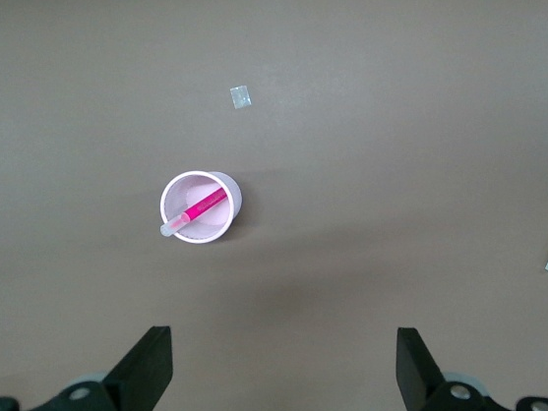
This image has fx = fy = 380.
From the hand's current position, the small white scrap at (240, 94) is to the left.
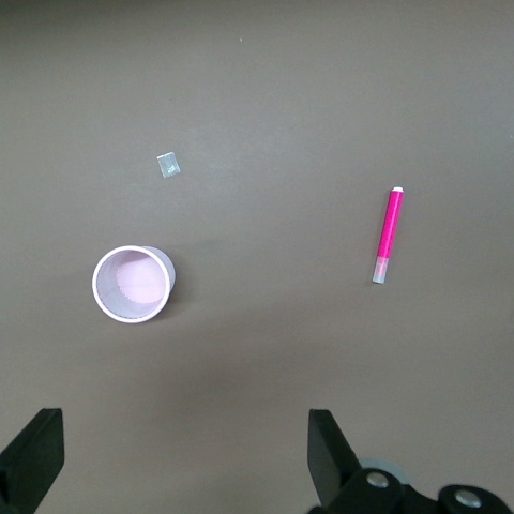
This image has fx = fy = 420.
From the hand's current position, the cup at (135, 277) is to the left.
